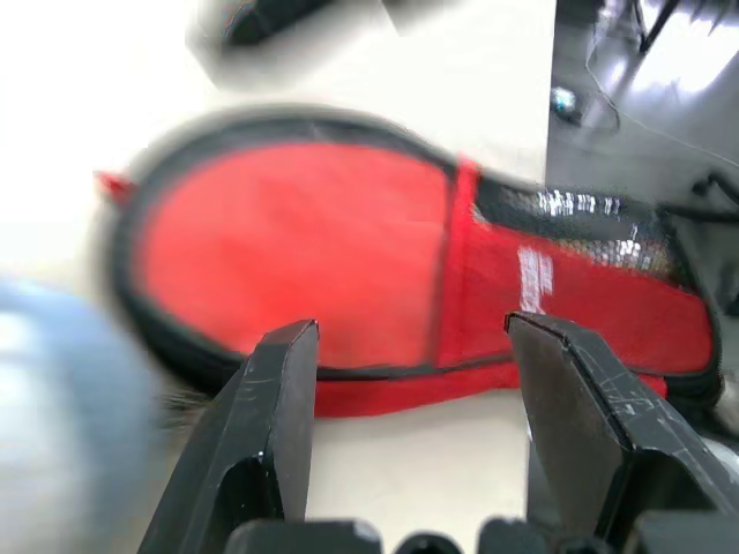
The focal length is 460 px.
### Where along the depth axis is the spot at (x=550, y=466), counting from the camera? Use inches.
3.2 in.

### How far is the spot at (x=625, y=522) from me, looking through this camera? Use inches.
2.5 in.

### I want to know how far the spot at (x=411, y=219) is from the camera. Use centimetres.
21.9 cm.

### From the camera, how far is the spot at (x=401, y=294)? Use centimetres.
19.4 cm.

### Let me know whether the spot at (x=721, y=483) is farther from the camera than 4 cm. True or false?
True.

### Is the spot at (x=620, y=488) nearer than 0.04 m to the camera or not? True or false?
False.

